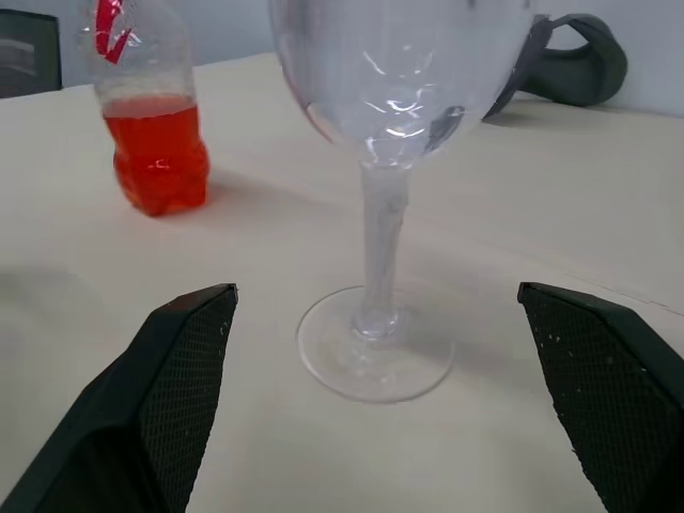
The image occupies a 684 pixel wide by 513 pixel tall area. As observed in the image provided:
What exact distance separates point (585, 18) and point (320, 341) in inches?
20.03

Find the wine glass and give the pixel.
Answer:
(395, 159)

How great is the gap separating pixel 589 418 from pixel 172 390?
0.072 m

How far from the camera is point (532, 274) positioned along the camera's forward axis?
0.804ft

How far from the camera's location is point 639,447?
63 millimetres

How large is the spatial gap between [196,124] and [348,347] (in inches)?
7.66

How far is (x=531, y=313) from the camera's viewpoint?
9.5 centimetres

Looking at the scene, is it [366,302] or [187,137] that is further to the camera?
[187,137]

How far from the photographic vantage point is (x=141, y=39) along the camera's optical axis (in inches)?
9.58

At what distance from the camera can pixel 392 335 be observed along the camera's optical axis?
199 millimetres

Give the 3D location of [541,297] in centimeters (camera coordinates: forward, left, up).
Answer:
(9.1, -4.4, -0.9)

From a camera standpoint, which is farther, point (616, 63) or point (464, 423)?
point (616, 63)

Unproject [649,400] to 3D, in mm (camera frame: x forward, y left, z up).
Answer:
(61, -46, -21)

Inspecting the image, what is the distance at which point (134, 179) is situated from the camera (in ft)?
0.916

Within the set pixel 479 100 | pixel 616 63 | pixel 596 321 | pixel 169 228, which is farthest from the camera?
pixel 616 63

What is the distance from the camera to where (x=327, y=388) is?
17.7 cm

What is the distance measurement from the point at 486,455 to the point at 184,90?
267 mm

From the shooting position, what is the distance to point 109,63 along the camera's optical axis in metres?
0.241
